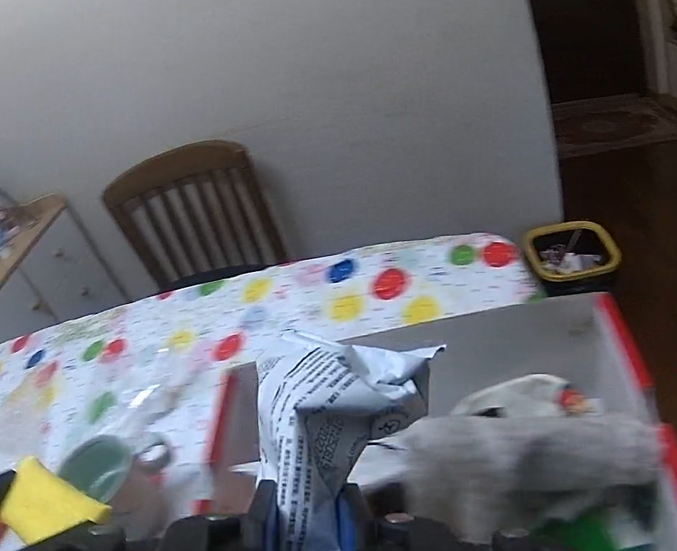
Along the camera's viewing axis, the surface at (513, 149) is 130.0 cm out.
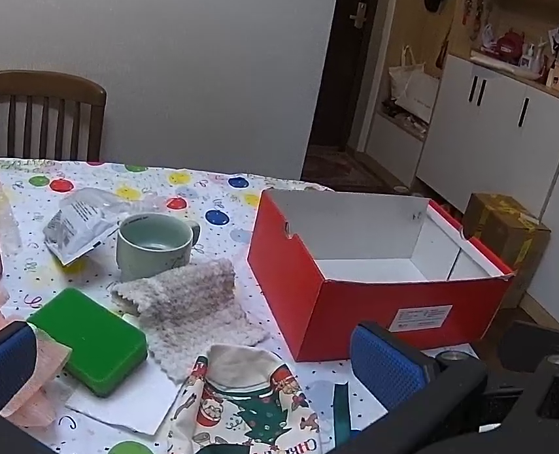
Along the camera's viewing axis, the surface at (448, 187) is 273.8 cm out.
